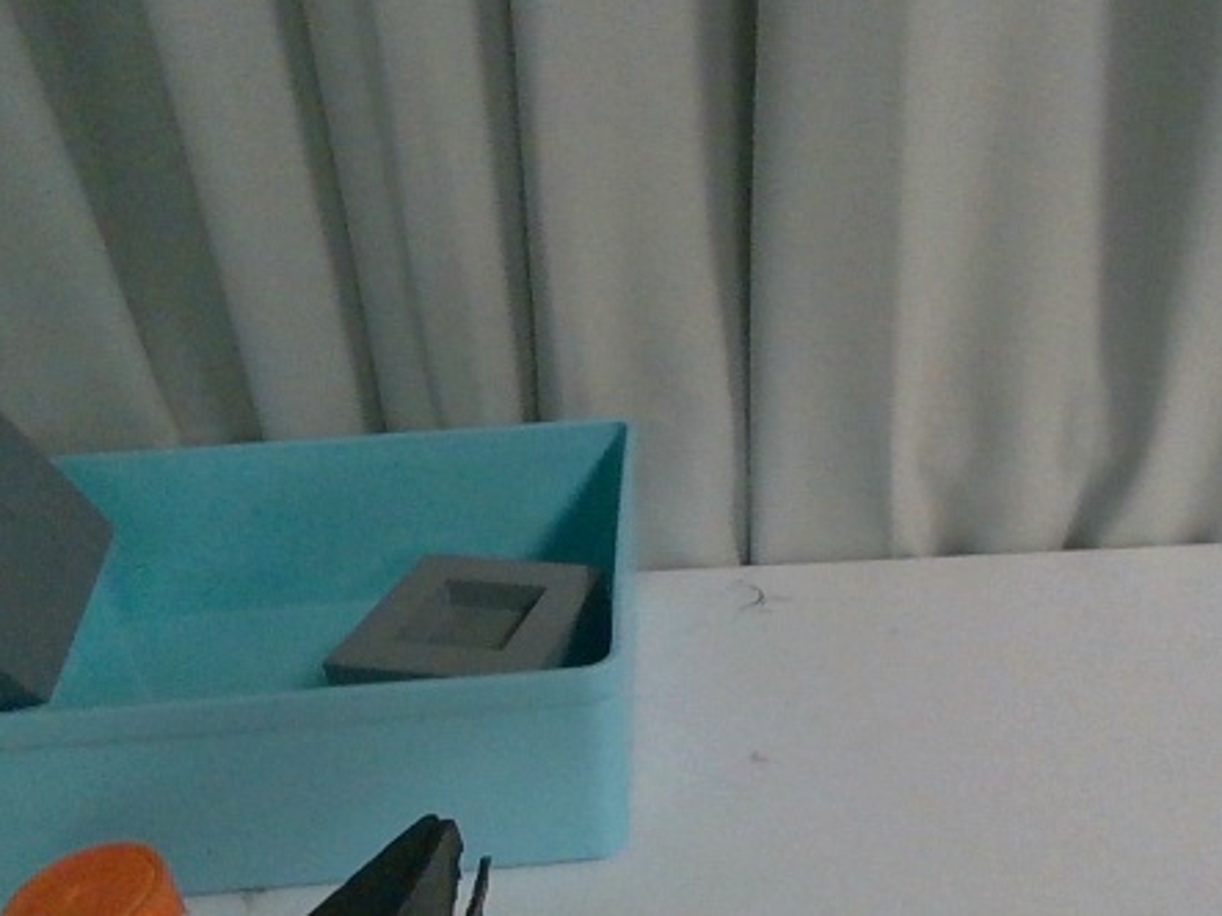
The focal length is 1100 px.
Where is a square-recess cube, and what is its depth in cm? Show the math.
Position in the image: (467, 613)
Endpoints: (362, 621), (585, 606)
Size in the image = √((585 - 362)² + (621 - 606)²) = 224 px
True size ≈ 9.3 cm
Distance from the camera = focal length × true size / size in the image = 1100 × 9.3 / 224 = 45.7 cm
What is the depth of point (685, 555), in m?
0.657
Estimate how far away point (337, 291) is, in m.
0.562
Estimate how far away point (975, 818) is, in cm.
47.3
